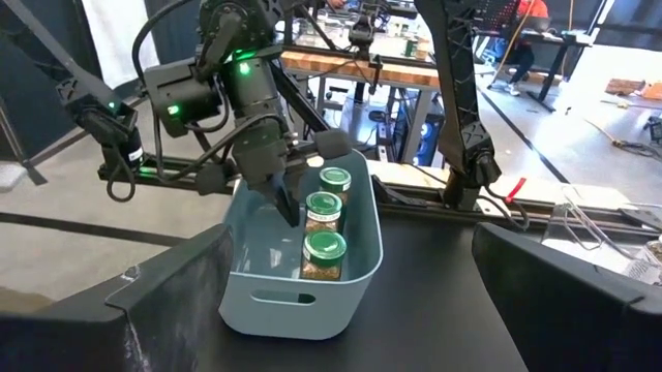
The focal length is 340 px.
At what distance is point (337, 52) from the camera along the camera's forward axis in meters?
1.551

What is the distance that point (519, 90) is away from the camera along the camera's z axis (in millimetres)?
4137

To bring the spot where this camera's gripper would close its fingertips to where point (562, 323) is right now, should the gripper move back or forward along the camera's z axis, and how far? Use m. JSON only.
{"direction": "back", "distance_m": 0.036}

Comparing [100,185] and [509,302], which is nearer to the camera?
[509,302]

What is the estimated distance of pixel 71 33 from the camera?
211.4 centimetres

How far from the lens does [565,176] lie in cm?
246.9

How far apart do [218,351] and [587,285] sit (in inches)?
14.55

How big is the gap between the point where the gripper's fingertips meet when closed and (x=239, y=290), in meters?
0.236

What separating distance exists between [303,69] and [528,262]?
5.092 feet

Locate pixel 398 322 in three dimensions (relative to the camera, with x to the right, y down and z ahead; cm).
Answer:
(8.4, 17.0, 40.7)

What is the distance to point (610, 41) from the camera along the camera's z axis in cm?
362.1

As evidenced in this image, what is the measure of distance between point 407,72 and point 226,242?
1480 mm

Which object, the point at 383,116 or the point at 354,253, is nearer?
the point at 354,253

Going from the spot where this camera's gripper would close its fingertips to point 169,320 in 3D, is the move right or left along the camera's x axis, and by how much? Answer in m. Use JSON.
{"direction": "left", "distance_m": 0.044}

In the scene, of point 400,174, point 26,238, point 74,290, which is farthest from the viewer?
point 26,238

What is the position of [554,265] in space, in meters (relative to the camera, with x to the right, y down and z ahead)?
(0.051, 0.018, 0.075)

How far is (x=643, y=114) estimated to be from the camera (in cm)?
392.7

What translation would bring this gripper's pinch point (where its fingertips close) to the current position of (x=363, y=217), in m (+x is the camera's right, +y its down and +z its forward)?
(0.033, 0.026, 0.325)

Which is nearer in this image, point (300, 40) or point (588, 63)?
point (300, 40)

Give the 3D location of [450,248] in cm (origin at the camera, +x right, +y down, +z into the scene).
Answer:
(19.1, 10.3, 53.1)

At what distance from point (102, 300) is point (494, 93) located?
4.643 m

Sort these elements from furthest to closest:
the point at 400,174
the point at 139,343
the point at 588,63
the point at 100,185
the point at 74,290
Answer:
the point at 588,63 → the point at 100,185 → the point at 74,290 → the point at 400,174 → the point at 139,343

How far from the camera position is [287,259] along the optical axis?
47.2 cm

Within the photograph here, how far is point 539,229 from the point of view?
1.919 feet

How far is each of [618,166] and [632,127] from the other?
4.217 feet

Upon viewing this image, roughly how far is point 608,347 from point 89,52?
9.653 ft

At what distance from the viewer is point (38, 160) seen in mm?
2017
